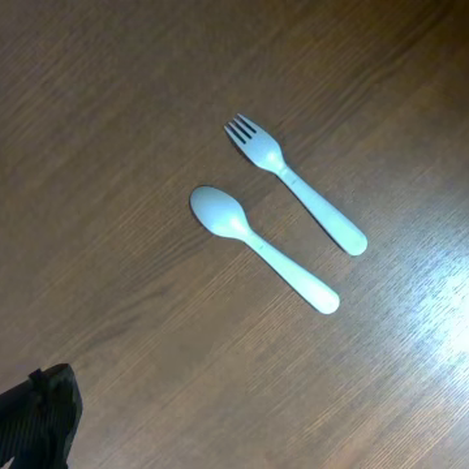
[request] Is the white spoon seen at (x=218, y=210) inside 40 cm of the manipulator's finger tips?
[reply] Yes
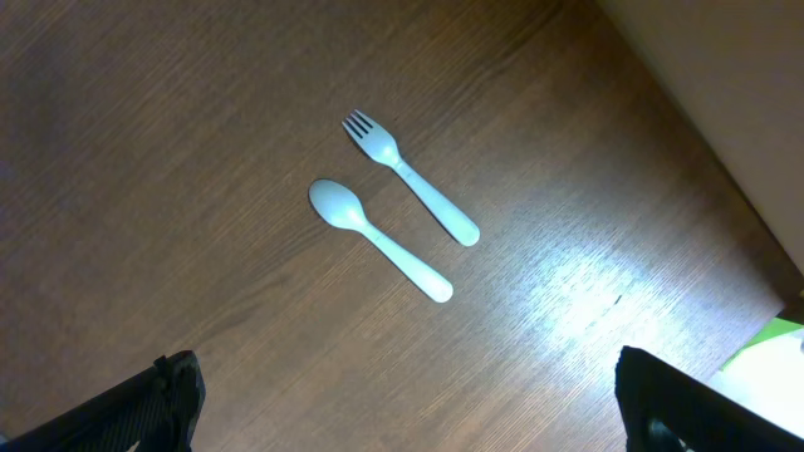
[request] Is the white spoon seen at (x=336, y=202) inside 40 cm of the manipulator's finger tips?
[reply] Yes
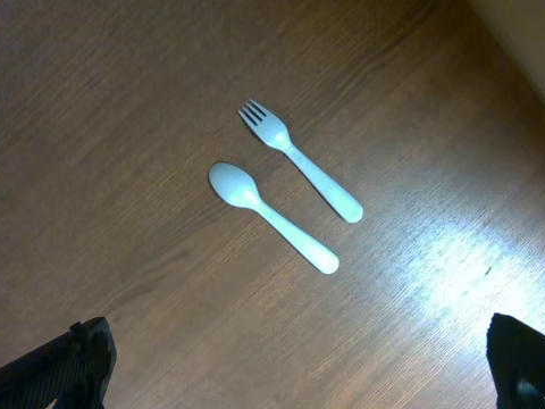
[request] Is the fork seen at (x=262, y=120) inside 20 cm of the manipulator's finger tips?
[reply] No
